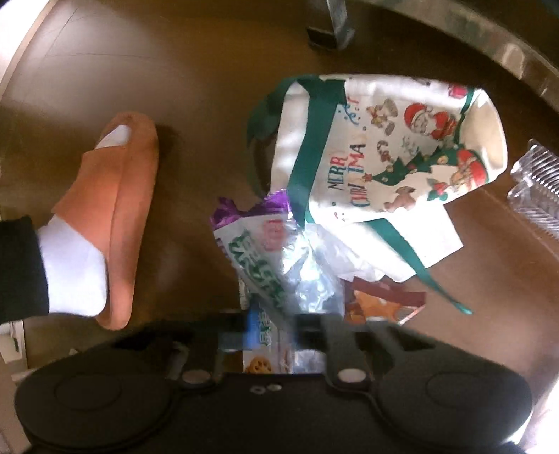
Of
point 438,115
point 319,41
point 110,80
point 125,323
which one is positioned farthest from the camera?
point 110,80

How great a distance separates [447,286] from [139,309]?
323mm

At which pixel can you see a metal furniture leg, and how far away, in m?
(334, 25), 0.180 m

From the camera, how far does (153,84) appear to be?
27.8cm

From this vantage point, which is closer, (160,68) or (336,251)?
(336,251)

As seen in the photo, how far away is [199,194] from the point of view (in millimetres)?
249

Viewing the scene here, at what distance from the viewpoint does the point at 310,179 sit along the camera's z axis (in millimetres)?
177

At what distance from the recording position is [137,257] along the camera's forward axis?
0.853 ft

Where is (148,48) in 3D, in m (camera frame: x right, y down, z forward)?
(-0.192, -0.268, 0.288)

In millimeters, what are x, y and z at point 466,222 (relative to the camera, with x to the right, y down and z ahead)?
(156, -5, 179)

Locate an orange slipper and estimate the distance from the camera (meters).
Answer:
(114, 209), 0.233 meters

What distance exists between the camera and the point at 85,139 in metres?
0.322

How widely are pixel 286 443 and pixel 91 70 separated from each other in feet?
1.923

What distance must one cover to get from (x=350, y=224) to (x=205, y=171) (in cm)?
14.8

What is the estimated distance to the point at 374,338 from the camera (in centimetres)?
7.3

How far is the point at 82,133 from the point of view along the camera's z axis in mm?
327

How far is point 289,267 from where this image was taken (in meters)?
0.125

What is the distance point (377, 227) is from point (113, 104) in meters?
0.386
